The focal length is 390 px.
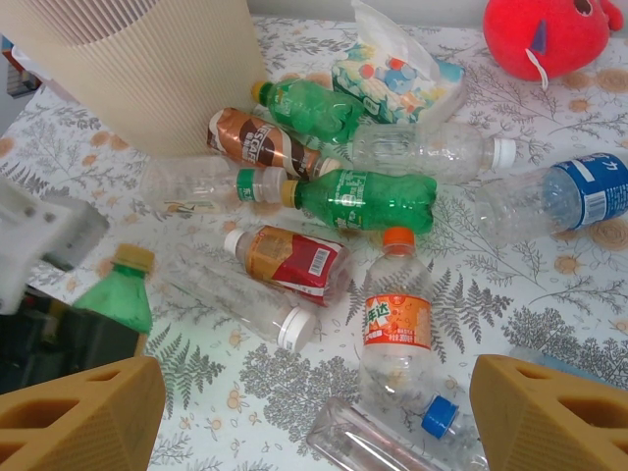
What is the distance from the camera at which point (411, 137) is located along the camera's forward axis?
1.298 ft

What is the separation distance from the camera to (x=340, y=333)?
38.2 cm

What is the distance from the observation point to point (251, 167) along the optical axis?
17.56 inches

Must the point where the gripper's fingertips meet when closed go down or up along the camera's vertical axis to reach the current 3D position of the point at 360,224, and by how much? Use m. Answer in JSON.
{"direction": "up", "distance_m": 0.045}

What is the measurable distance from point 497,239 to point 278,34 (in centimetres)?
45.6

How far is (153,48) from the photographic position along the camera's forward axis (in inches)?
14.23

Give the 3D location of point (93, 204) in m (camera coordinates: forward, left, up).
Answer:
(0.517, 0.298, 0.040)

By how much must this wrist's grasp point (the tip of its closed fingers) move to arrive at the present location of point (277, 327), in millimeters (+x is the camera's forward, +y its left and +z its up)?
(247, 34, -47)

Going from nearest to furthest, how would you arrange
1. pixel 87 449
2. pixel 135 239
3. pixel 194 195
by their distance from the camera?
pixel 87 449, pixel 194 195, pixel 135 239

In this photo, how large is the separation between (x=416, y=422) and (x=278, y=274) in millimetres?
180

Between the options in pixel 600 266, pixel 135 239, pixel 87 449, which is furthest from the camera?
pixel 135 239

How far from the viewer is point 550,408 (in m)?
0.07

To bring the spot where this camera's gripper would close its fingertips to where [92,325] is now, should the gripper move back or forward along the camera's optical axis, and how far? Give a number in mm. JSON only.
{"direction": "forward", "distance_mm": 143}

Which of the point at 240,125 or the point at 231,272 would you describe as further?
the point at 240,125

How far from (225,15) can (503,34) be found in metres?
0.30

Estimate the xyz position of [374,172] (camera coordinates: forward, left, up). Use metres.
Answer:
(0.395, -0.061, 0.064)

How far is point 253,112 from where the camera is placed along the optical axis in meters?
0.53

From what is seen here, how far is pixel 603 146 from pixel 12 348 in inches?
21.45

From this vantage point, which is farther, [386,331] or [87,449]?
[386,331]

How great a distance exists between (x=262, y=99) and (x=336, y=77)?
0.10 meters

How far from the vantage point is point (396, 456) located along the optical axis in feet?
1.07

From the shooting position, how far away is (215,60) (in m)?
0.43

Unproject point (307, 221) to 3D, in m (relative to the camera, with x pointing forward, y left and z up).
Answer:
(0.443, 0.008, 0.015)

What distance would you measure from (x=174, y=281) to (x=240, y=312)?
0.271 ft

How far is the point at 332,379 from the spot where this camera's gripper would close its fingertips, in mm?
290

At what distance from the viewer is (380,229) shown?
390 millimetres

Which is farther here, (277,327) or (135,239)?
(135,239)
